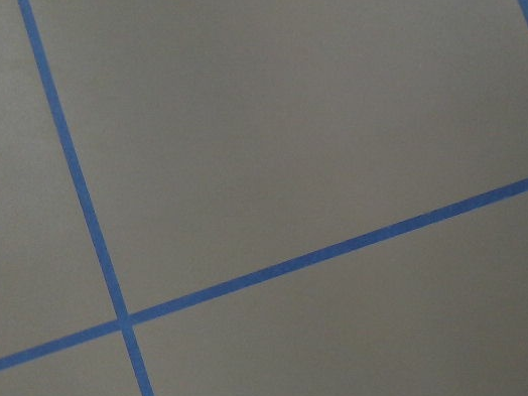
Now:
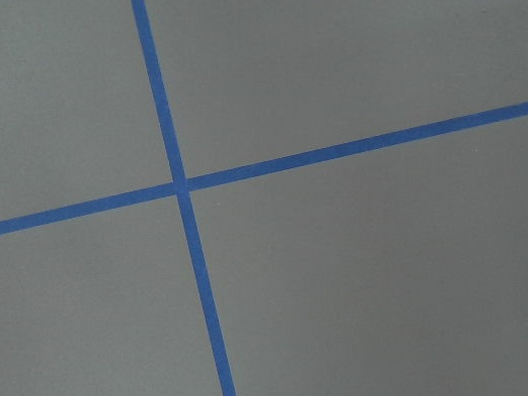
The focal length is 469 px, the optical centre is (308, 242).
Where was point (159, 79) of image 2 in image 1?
[97, 226]
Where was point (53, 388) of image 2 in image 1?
out of view
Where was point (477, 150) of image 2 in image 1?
[394, 260]
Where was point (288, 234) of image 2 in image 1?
[225, 357]
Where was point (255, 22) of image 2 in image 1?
[177, 166]
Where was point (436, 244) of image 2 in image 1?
[366, 353]
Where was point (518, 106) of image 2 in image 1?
[429, 213]
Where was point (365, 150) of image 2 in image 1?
[289, 271]
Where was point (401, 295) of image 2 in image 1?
out of view
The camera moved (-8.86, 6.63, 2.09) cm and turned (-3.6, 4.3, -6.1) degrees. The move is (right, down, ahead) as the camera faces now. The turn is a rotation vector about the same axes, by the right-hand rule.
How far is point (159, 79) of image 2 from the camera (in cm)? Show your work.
Same point in image 1: (97, 226)
Lens distortion: small
With the camera's turn undone = (97, 226) rotated by (3.6, -4.3, 6.1) degrees = (56, 170)
Parallax in x = 56 - 159 = -103 px
Pixels from centre = 56 - 308 = -252 px
Depth = (focal length · move right - pixels from centre · move ahead) / parallax = (469 · (-8.86) - (-252) · 2.09) / (-103) = (-4155.34 - (-526.68)) / (-103) = -3628.66 / (-103) = 35.2 cm
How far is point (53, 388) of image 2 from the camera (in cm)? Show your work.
Same point in image 1: out of view, so can't triangulate
Depth ≈ 35.7 cm
